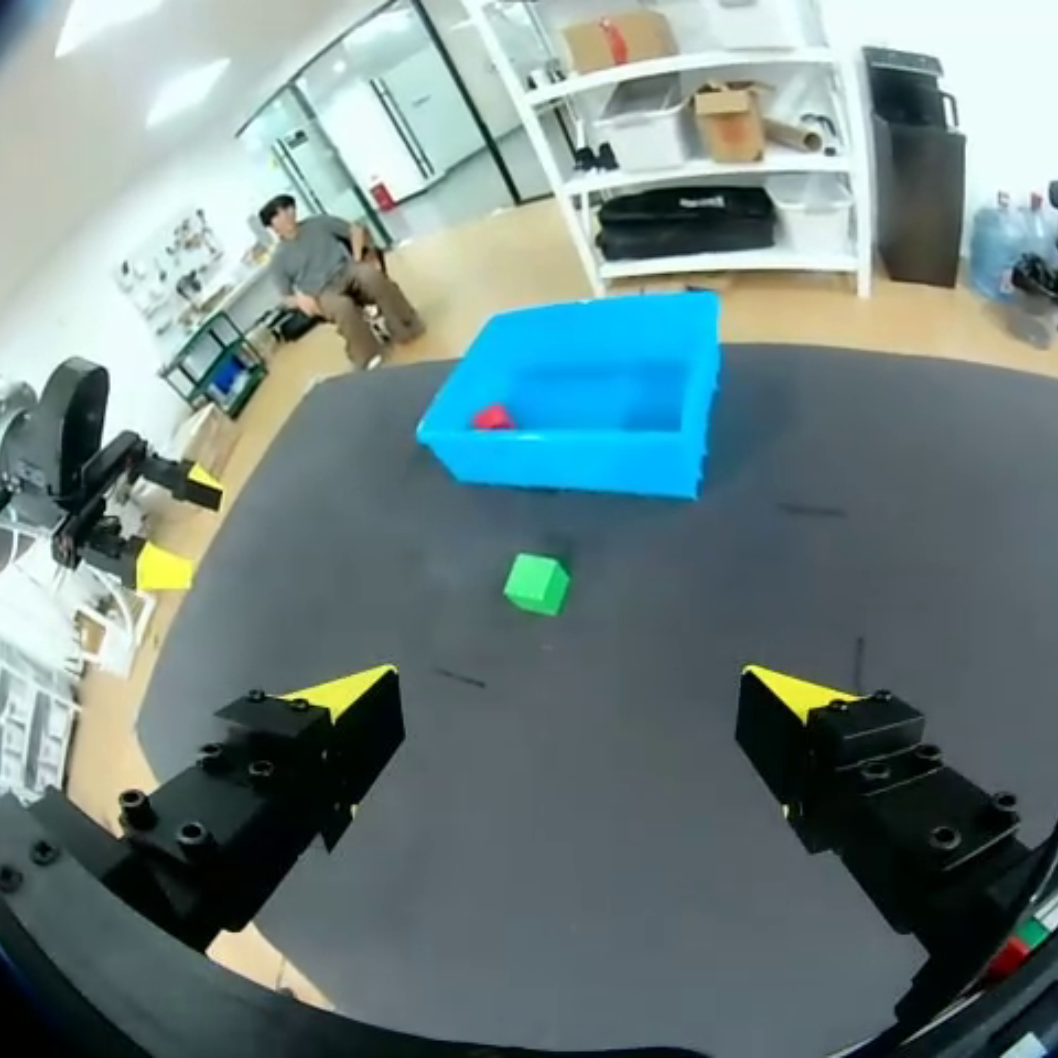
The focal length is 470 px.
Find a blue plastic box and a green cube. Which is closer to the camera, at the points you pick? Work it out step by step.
Blue plastic box: at (607, 384), depth ≈ 42.5 cm
Green cube: at (538, 583), depth ≈ 30.2 cm
Comparison: 30.2 < 42.5
Answer: green cube
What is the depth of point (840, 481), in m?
0.299
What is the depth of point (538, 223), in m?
2.678
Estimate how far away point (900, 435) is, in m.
0.300
